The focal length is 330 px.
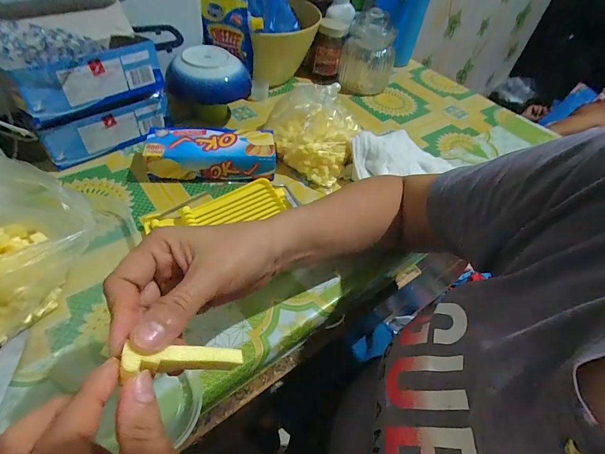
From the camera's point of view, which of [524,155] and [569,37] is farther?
[569,37]

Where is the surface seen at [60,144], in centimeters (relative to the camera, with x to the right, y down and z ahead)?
(-32.6, -11.1, 44.6)

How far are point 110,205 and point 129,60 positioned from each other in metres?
0.197

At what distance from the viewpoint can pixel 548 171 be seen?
0.230 m

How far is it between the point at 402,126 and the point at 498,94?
80.46 inches

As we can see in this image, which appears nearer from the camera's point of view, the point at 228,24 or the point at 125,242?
the point at 125,242

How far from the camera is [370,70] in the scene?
67.5cm

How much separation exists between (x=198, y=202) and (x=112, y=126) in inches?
7.39

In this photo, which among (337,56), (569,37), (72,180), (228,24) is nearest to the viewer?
(72,180)

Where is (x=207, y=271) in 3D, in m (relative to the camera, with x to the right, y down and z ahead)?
(-0.058, 0.027, 0.201)

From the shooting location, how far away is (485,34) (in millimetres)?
1758

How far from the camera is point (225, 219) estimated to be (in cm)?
40.7

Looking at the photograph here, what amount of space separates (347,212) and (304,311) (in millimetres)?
123

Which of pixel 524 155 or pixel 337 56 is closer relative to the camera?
pixel 524 155

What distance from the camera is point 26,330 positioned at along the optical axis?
31.4 cm

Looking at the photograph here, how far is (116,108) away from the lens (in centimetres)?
46.7

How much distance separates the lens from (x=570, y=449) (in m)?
0.156

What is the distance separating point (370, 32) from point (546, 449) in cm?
68.7

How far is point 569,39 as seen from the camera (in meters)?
2.124

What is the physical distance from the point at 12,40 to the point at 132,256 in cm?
34.4

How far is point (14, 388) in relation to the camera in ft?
0.941

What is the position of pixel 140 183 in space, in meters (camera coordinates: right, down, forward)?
(-0.227, -0.061, 0.464)

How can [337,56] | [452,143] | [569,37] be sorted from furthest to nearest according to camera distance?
1. [569,37]
2. [337,56]
3. [452,143]
